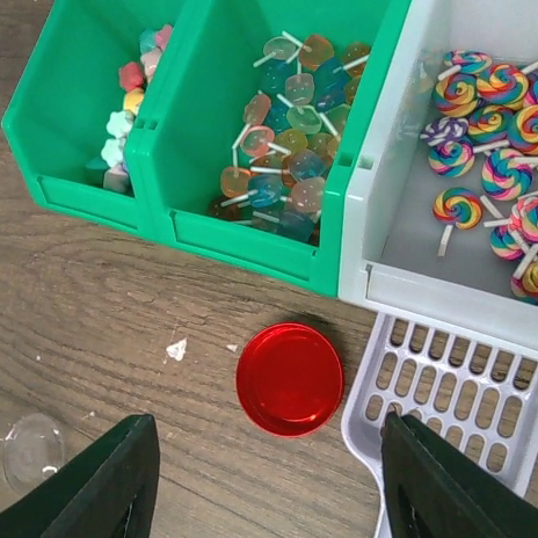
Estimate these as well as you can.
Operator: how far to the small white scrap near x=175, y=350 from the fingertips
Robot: About 220 mm
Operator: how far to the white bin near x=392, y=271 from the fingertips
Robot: About 146 mm
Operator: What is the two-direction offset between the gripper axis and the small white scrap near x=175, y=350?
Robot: Left: 63 mm, then down: 103 mm
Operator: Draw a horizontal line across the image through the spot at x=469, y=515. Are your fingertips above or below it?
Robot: Above
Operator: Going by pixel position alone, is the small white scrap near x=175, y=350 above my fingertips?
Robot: Yes
